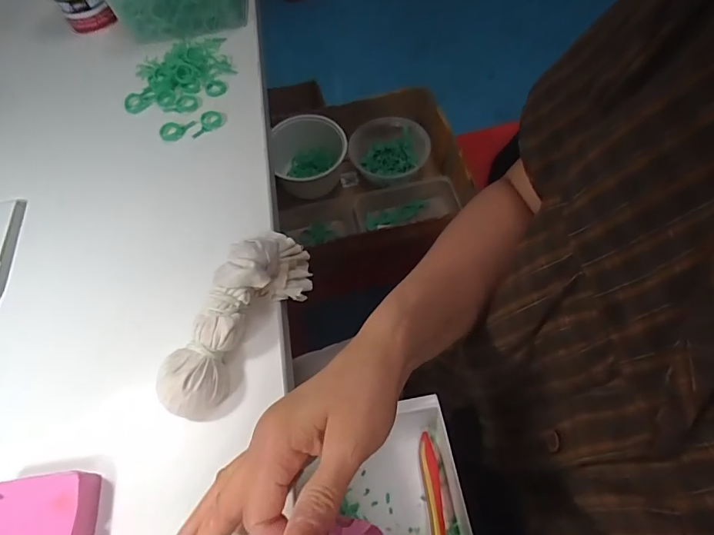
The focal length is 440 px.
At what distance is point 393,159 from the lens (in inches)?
30.19

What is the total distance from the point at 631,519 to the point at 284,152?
27.32 inches

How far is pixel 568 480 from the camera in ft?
0.809

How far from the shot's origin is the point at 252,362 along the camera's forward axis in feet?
1.162

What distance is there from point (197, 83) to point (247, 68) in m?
0.064

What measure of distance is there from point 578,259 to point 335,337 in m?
0.550

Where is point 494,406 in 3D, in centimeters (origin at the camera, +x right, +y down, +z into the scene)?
(11.4, 11.5, 36.3)

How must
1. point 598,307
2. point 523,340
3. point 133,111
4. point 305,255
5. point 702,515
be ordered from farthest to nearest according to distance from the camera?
point 133,111 > point 305,255 > point 523,340 > point 598,307 > point 702,515

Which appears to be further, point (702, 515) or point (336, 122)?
point (336, 122)

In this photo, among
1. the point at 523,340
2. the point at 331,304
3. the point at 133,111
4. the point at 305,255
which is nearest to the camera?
the point at 523,340

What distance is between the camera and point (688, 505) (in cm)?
18.2

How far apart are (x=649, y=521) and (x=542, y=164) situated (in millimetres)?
203

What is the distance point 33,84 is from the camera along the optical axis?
635mm

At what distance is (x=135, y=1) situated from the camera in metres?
0.542

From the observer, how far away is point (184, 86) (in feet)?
1.707

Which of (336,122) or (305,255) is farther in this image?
(336,122)

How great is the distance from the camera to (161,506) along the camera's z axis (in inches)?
12.68

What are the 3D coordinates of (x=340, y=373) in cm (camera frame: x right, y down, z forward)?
(-0.9, 5.5, 23.0)

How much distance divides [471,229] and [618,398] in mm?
158

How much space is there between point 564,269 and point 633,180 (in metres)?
0.054

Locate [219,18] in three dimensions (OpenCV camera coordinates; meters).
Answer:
(-0.179, -0.324, 0.571)

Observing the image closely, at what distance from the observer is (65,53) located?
2.056ft

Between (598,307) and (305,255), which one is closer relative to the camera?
(598,307)
